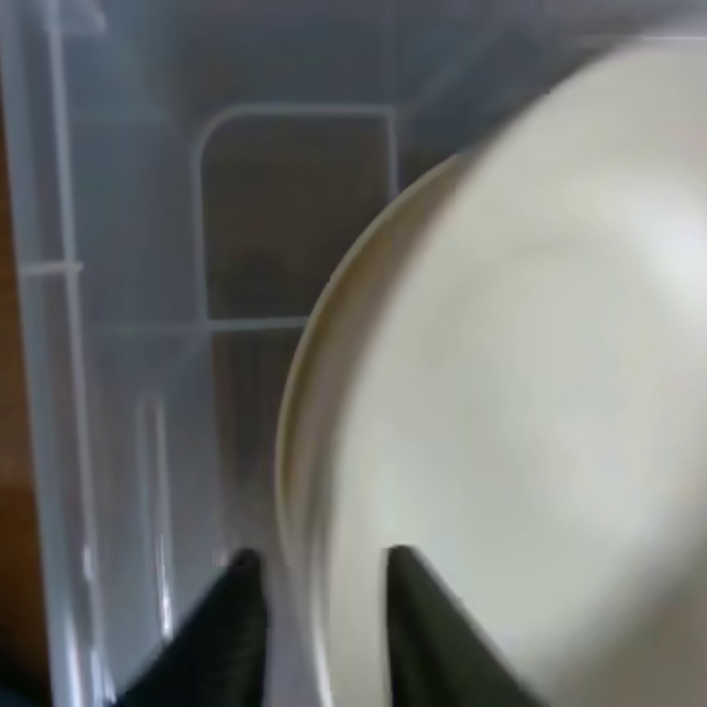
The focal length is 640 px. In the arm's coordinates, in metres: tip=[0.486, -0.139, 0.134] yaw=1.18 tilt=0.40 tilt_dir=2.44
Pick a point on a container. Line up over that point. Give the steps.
Container: at (226, 124)
Spot straight below the gripper: (282, 416)
Gap right in the picture ≈ -0.019 m
Gap up in the picture ≈ 0.102 m
Picture right, in the arm's axes = (cos(yaw), sin(yaw)) = (cos(1.18), sin(1.18)) = (0.381, 0.925)
Picture up, in the arm's axes = (-sin(yaw), cos(yaw)) = (-0.925, 0.381)
Move = gap right · picture right + gap up · picture up = -0.019 · (0.381, 0.925) + 0.102 · (-0.925, 0.381) = (-0.102, 0.021) m
New position = tip + move = (0.486, -0.139) + (-0.102, 0.021) = (0.384, -0.118) m
Distance to move = √((-0.102)² + 0.021²) = 0.104 m
Lined up already (within 0.02 m)? 0.104 ≥ 0.02, so no
